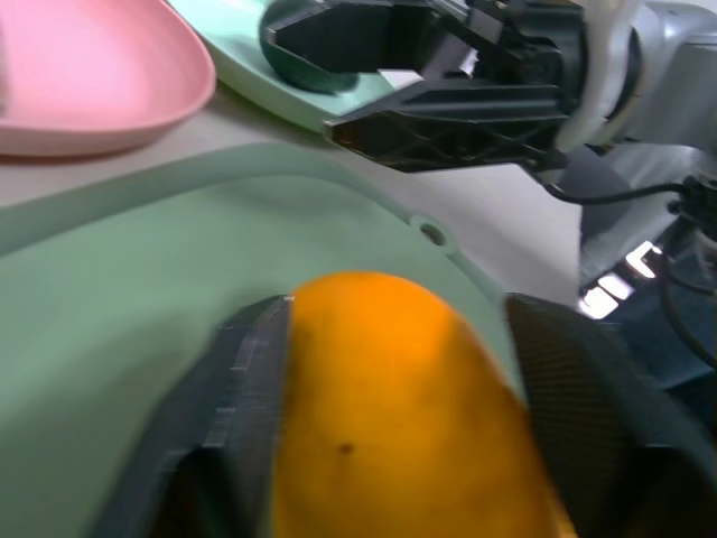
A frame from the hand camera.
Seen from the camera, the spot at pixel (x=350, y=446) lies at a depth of 0.079m.
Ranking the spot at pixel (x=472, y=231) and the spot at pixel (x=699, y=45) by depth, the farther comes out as the spot at pixel (x=472, y=231).
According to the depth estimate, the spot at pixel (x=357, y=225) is 0.199m from the camera.
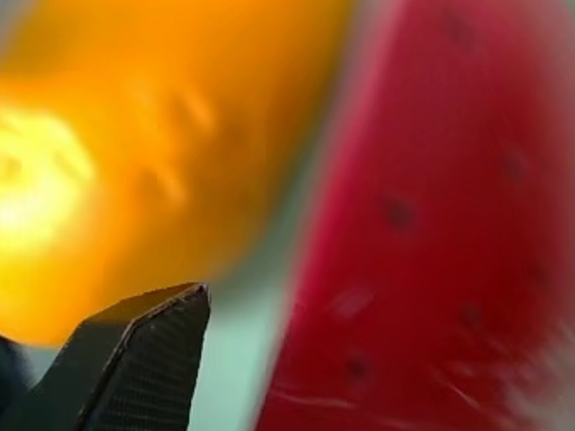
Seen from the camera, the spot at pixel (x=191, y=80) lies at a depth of 0.110m.
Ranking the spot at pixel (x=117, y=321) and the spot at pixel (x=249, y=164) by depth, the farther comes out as the spot at pixel (x=249, y=164).
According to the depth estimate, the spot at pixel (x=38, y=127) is 0.113m from the camera.
